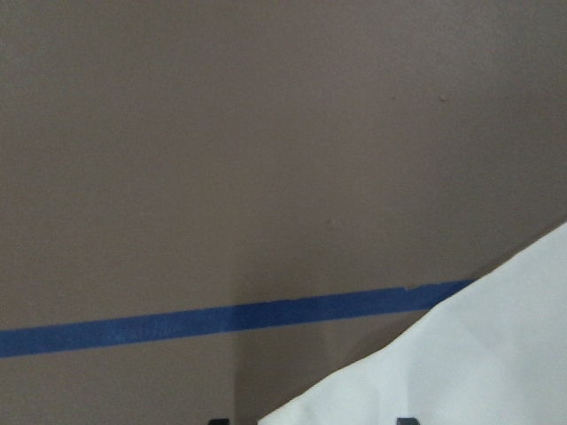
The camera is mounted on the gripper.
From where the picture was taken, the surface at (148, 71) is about 16 centimetres away.
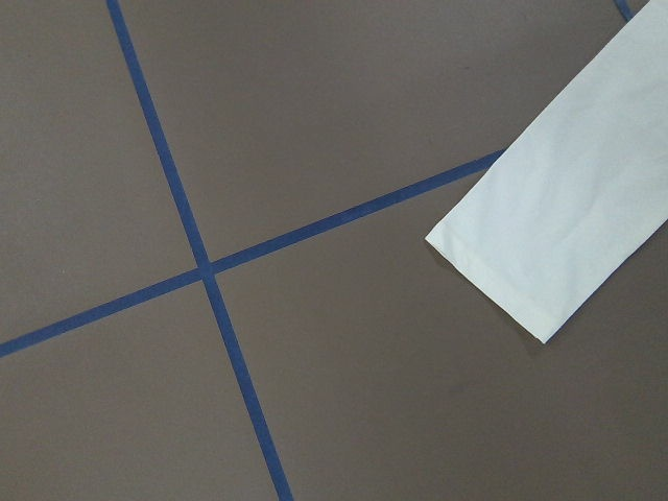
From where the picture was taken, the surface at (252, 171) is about 39 centimetres away.
